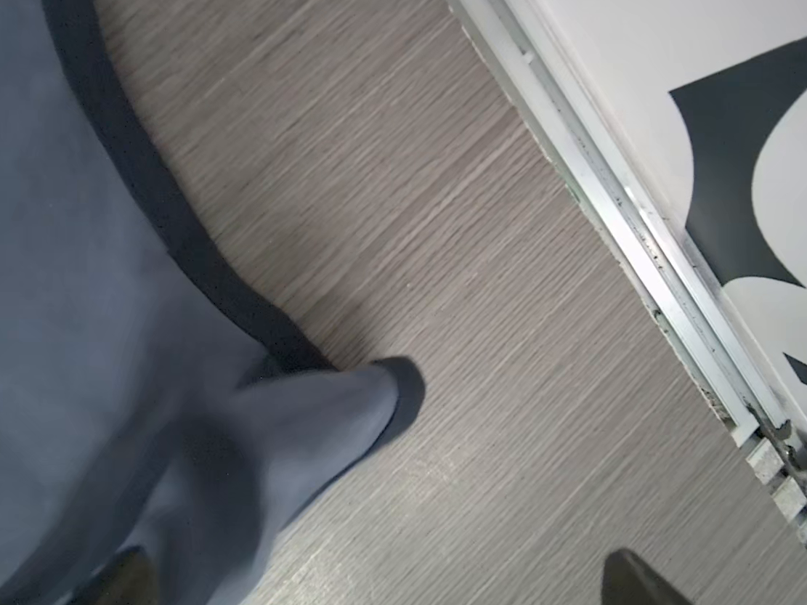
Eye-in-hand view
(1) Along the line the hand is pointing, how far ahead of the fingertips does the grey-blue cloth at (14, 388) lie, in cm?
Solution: 8.3
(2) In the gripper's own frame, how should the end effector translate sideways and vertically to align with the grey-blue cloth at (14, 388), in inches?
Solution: left 5.2, down 0.8
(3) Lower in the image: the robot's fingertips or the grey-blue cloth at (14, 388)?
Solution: the robot's fingertips
